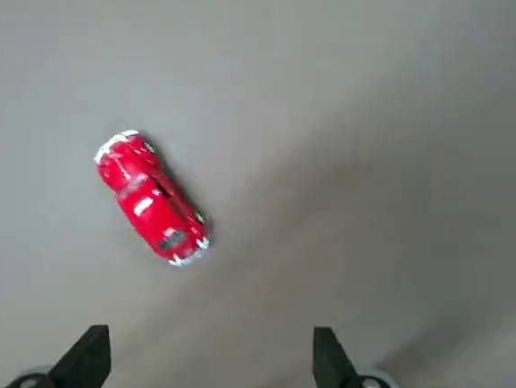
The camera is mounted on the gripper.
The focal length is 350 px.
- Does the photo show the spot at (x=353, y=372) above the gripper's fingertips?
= no
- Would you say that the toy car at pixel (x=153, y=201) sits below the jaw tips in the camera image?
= no
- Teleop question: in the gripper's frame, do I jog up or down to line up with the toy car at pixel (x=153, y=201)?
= up
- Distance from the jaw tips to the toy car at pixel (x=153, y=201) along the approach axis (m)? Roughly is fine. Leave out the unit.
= 0.11
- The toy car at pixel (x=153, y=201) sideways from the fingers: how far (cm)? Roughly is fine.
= left 5
